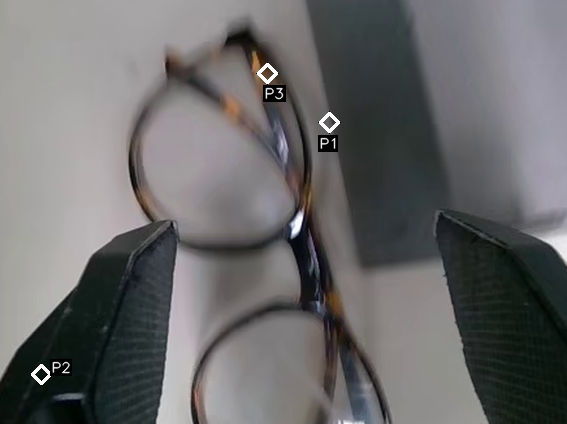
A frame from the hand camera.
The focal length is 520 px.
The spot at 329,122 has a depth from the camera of 6.1 inches.
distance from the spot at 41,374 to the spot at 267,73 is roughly 4.4 inches
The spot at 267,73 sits 6.0 inches from the camera.
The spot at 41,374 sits 2.4 inches from the camera.
